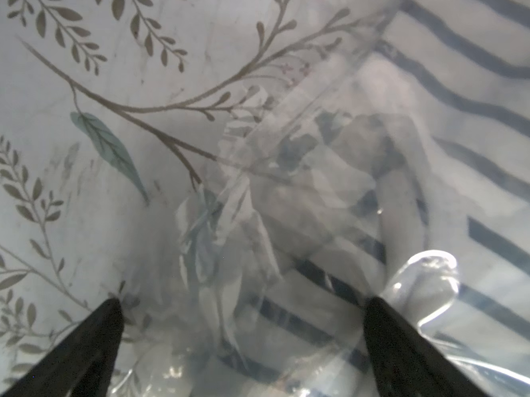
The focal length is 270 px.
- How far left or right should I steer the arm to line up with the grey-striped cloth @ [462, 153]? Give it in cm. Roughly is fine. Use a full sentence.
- With respect to the gripper tips, the lateral displacement of the grey-striped cloth @ [462, 153] is 8 centimeters right.
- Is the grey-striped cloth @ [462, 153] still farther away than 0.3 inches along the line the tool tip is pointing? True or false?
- True.
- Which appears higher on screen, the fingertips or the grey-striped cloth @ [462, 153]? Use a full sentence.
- In the photo, the grey-striped cloth @ [462, 153] appears higher than the fingertips.
